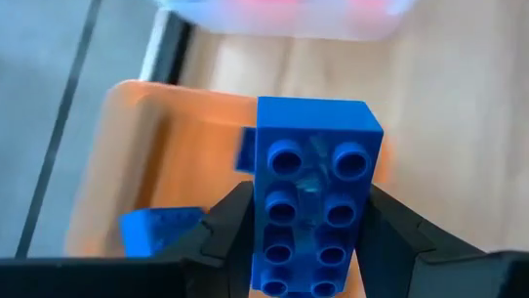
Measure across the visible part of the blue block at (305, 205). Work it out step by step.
True span ≈ 3.0 cm
Edges: (254, 203), (364, 209)
Span in pixels = √((364 − 254)² + (209 − 203)²) = 110 px
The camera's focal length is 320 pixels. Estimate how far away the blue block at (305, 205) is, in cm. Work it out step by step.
Distance = focal length × true span ÷ span in pixels = 320 × 3.0 ÷ 110 = 8.7 cm
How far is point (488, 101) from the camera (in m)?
0.201
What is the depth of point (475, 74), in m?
0.206
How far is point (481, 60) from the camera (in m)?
0.206
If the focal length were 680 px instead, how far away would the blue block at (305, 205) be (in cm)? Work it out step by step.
Distance = focal length × true span ÷ span in pixels = 680 × 3.0 ÷ 110 = 18.5 cm
